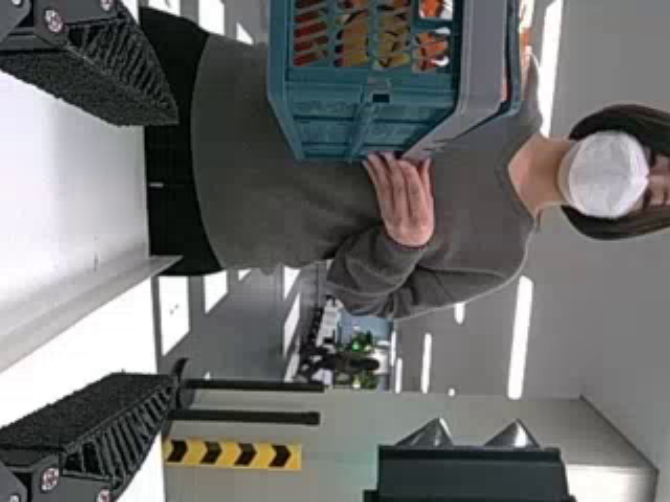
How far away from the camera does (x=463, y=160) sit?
0.726m

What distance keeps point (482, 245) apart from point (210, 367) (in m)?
3.100

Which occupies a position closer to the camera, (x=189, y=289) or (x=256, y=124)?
(x=256, y=124)

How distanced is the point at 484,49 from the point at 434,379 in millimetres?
7937

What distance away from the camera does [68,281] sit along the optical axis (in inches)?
19.72

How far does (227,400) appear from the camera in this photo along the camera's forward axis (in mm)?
2983

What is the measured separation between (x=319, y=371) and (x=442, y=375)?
2336 millimetres

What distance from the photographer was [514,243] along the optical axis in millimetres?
755

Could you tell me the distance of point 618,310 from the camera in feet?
9.305

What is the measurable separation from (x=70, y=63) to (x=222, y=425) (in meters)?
2.769

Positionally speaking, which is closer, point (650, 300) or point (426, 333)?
point (650, 300)

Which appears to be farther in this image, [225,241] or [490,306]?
[490,306]

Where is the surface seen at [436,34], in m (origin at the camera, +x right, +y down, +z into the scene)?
(0.092, -0.197, 0.408)

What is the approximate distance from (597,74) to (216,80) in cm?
324.9

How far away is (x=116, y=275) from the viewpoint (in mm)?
602

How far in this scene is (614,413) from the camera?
110.77 inches

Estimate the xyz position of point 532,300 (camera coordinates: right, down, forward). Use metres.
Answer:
(1.822, 0.454, 4.139)

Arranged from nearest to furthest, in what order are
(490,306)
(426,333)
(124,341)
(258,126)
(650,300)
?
1. (124,341)
2. (258,126)
3. (650,300)
4. (490,306)
5. (426,333)

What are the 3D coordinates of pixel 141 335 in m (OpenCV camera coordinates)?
(-0.275, 0.121, 0.649)

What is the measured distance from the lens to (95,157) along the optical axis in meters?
0.549

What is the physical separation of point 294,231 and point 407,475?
1.346 meters

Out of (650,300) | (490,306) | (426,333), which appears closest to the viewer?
(650,300)

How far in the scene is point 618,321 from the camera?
2.830 meters
